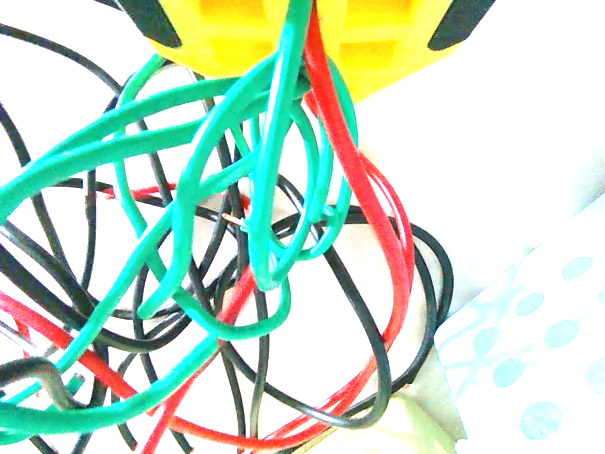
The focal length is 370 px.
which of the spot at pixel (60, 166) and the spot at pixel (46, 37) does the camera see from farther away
The spot at pixel (46, 37) is further away.
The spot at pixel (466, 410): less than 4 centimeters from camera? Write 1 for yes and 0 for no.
0
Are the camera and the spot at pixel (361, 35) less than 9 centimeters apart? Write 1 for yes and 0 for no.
1
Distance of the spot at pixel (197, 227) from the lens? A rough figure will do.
Looks like 12 centimeters.
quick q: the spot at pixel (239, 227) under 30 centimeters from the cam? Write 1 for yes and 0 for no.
1
